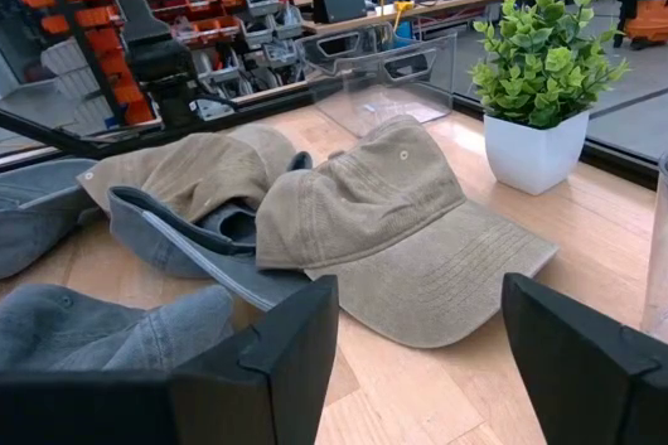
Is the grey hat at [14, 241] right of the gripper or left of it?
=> left
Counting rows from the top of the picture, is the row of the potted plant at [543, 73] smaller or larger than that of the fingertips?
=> Smaller
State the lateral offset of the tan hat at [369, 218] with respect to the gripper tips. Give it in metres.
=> 0.017 left
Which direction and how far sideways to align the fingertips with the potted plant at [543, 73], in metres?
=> 0.114 right
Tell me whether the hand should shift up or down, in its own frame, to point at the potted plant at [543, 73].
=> up
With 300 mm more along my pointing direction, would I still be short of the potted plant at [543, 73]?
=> No
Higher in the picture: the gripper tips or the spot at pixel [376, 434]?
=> The gripper tips
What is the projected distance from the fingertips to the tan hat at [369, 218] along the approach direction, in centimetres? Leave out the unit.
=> 16.8
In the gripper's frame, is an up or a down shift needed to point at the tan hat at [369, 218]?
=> down
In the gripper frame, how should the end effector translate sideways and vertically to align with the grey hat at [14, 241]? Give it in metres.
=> 0.344 left, then 0.091 down
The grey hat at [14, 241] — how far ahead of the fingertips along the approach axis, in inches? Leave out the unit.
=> 9.5
